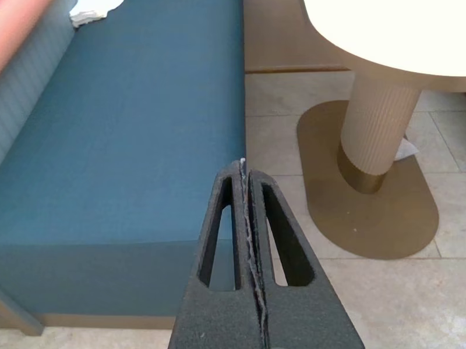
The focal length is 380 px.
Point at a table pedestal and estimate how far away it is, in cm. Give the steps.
Pixel: (371, 202)
Opposite edges: (354, 82), (380, 258)
Apparent span = sqrt((380 - 354)**2 + (258 - 82)**2) = 178 px
True span ~ 48.6 cm
Depth = focal length * true span / apparent span = 380 * 48.6 / 178 = 103.8 cm
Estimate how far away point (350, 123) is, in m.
1.085
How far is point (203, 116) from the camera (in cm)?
80.1
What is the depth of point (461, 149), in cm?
126.7
